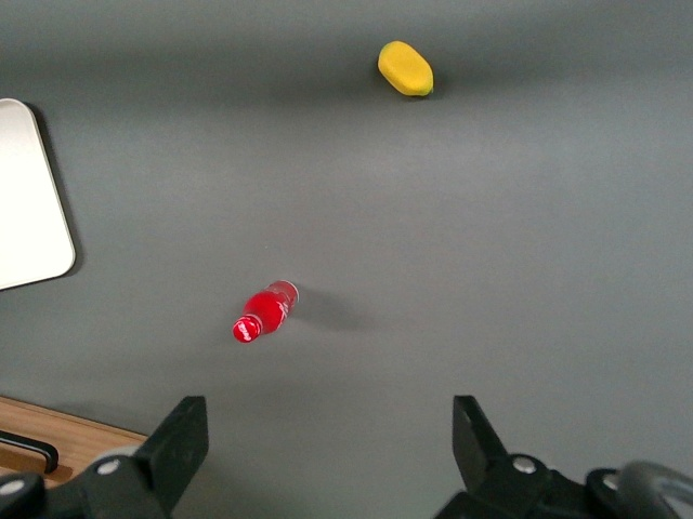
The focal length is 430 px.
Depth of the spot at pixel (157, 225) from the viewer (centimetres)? 61.6 cm
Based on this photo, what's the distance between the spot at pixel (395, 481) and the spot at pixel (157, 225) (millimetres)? 529 mm
